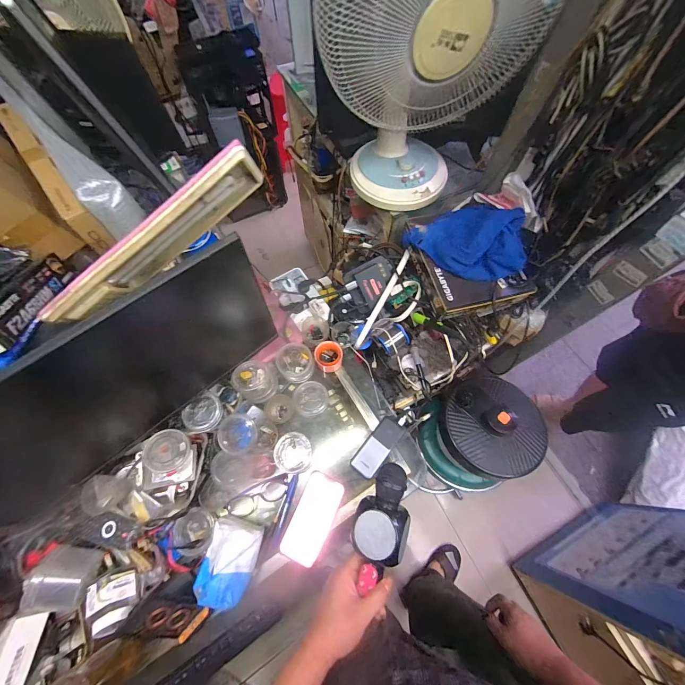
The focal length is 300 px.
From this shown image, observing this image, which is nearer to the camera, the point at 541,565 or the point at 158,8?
the point at 541,565

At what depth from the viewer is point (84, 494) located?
1.779 feet

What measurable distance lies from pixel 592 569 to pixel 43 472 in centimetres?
158.4

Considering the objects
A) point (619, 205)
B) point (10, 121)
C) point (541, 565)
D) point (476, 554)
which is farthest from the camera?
point (476, 554)

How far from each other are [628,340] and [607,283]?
2.418ft

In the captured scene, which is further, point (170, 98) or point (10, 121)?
point (170, 98)

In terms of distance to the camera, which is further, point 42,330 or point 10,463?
point 10,463

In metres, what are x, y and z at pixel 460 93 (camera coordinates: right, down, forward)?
(0.270, -0.568, 0.679)

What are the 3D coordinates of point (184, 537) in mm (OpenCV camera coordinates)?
(-308, 380, 579)

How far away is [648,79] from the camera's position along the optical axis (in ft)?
1.43

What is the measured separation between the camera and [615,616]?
78.8cm

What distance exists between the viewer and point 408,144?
85.6 cm

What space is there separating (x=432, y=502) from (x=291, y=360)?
3.664 feet

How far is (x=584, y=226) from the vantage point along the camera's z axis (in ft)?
1.96

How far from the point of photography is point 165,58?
1485 mm

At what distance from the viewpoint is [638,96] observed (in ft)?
1.48

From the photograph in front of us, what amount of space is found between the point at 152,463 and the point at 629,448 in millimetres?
2026

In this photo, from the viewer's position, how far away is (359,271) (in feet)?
2.41

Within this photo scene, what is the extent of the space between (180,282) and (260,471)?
47.8cm

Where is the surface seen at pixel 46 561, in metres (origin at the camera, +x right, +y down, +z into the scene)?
(-0.507, 0.375, 0.509)

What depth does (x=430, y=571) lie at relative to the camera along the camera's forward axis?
4.080 ft

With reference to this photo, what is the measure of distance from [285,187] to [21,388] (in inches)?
77.47

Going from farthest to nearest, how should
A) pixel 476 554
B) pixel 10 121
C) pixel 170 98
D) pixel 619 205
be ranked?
1. pixel 170 98
2. pixel 476 554
3. pixel 10 121
4. pixel 619 205
